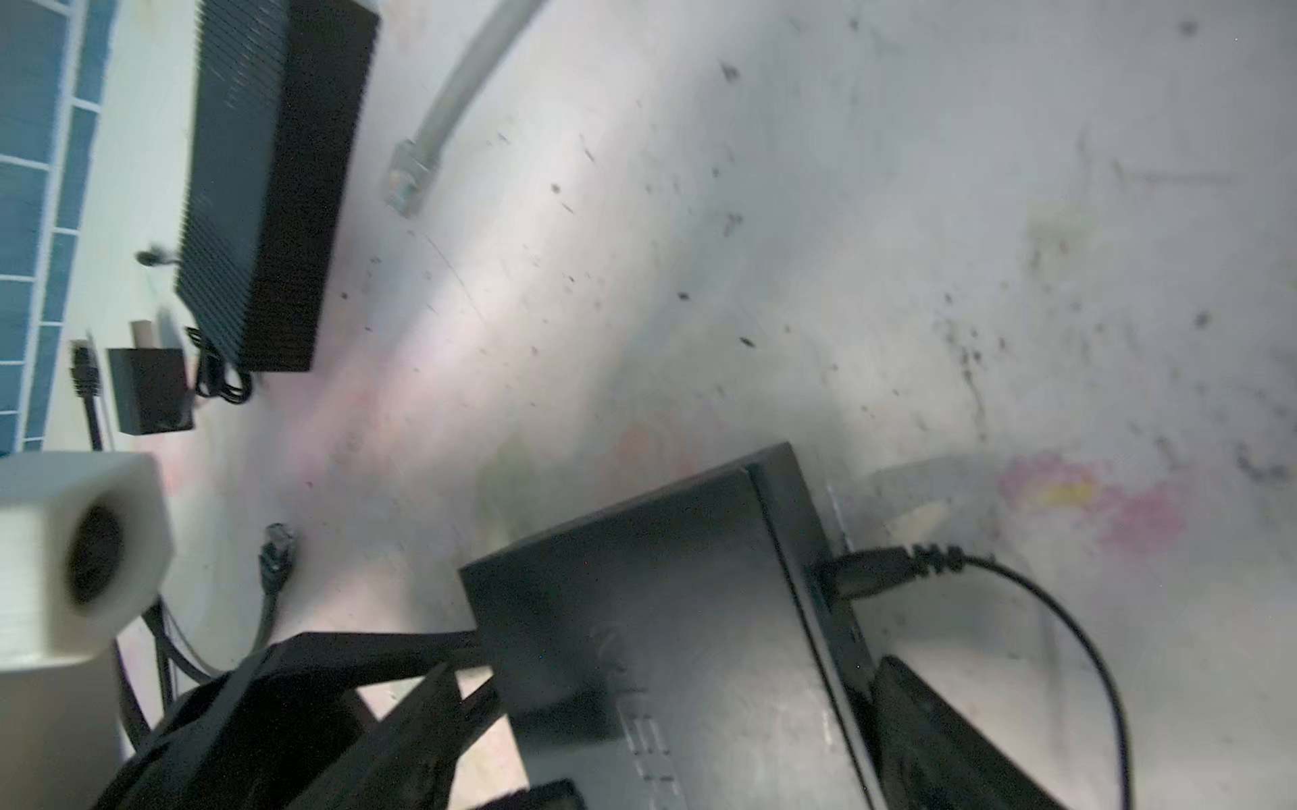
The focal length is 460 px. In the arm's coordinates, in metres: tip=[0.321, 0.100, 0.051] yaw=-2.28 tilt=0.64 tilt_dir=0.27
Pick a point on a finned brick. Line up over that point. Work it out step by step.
Finned brick: pixel (267, 183)
Going straight down, the gripper lands at: (670, 666)
Offset right in the image ≈ -0.165 m
Offset up in the image ≈ 0.122 m
Image right, in the arm's axes = (cos(yaw), sin(yaw)) = (cos(-2.28), sin(-2.28)) = (-0.651, -0.759)
Image up, in the arm's axes = (-sin(yaw), cos(yaw)) = (0.759, -0.651)
Move = offset right × image right + offset up × image up = -0.165 × (-0.651, -0.759) + 0.122 × (0.759, -0.651) = (0.200, 0.046) m
New position = tip + move = (0.321, 0.100) + (0.200, 0.046) = (0.521, 0.146) m
Length of the move = √(0.200² + 0.046²) = 0.205 m
Lined up before the move (within 0.02 m)? 0.205 ≥ 0.02, so no
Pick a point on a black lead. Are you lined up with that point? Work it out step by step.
Black lead: pixel (870, 571)
Going straight down, the gripper lands at: (670, 666)
Offset right in the image ≈ 0.036 m
Offset up in the image ≈ 0.019 m
Image right, in the arm's axes = (cos(yaw), sin(yaw)) = (cos(-2.28), sin(-2.28)) = (-0.651, -0.759)
Image up, in the arm's axes = (-sin(yaw), cos(yaw)) = (0.759, -0.651)
Move = offset right × image right + offset up × image up = 0.036 × (-0.651, -0.759) + 0.019 × (0.759, -0.651) = (-0.009, -0.040) m
New position = tip + move = (0.321, 0.100) + (-0.009, -0.040) = (0.312, 0.060) m
Length of the move = √((-0.009)² + (-0.040)²) = 0.041 m
Lined up (within 0.02 m)? 0.041 ≥ 0.02, so no
